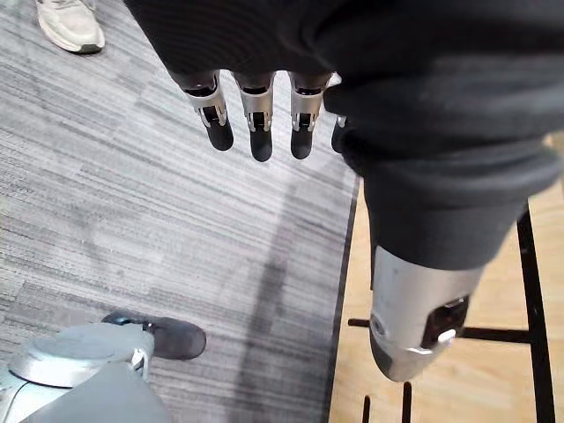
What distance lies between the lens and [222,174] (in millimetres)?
666

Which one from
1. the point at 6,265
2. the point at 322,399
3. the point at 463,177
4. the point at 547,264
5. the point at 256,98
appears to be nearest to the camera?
the point at 463,177

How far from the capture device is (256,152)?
0.19 m

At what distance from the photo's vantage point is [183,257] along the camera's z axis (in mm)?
567

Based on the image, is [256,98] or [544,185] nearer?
[544,185]

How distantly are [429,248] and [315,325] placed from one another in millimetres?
634

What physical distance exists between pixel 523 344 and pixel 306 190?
562 mm

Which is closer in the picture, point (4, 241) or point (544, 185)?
point (544, 185)

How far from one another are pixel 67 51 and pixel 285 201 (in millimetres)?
598

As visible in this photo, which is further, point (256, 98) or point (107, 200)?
point (107, 200)

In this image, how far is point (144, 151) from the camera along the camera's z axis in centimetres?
59.8

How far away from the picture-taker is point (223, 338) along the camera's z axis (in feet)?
1.82

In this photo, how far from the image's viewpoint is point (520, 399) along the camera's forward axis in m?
0.29

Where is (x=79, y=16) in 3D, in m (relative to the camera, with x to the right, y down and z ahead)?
(-0.474, -0.460, 0.597)

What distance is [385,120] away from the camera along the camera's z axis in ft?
0.18

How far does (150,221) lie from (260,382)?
0.41 meters

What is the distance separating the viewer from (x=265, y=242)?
662 millimetres

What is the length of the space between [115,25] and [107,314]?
68.5 centimetres

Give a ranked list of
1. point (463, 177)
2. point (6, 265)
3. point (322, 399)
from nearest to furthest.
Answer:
point (463, 177), point (6, 265), point (322, 399)

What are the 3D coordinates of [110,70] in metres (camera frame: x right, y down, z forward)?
(-0.416, -0.346, 0.621)

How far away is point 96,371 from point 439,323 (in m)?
0.27

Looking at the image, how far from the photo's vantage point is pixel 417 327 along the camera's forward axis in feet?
0.29

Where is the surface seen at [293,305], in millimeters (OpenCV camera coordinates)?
(11, 207, 643)
